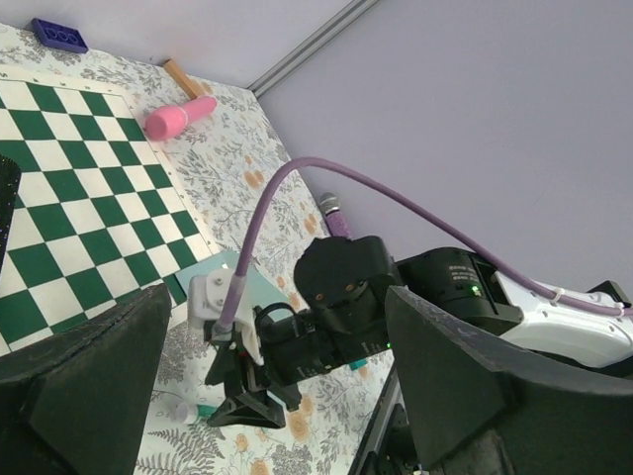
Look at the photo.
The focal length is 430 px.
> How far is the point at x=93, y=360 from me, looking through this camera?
Estimated at 84 millimetres.
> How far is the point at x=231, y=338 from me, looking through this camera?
Estimated at 309 millimetres.
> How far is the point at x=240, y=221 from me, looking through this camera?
Estimated at 687 millimetres.
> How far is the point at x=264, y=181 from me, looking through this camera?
Estimated at 835 millimetres.
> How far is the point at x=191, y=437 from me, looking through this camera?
Estimated at 408 millimetres.
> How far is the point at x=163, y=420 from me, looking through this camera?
Estimated at 392 millimetres.
